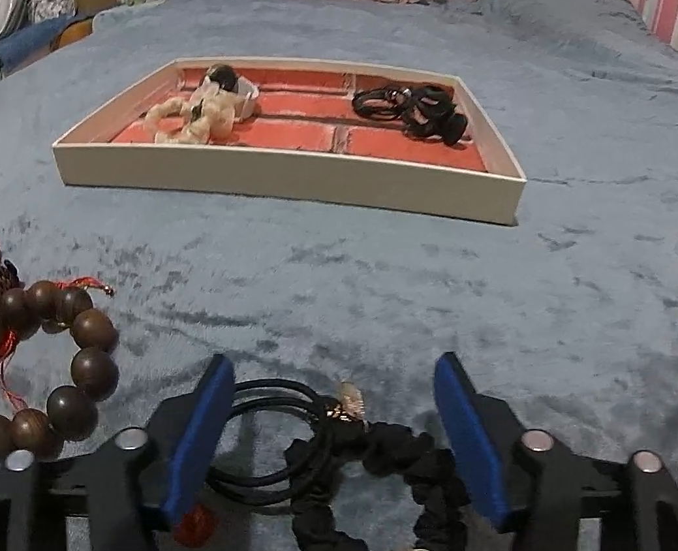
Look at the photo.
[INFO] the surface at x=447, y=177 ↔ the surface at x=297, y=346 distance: 0.14 m
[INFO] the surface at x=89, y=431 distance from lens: 0.13 m
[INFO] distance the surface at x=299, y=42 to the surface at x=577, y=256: 0.57 m
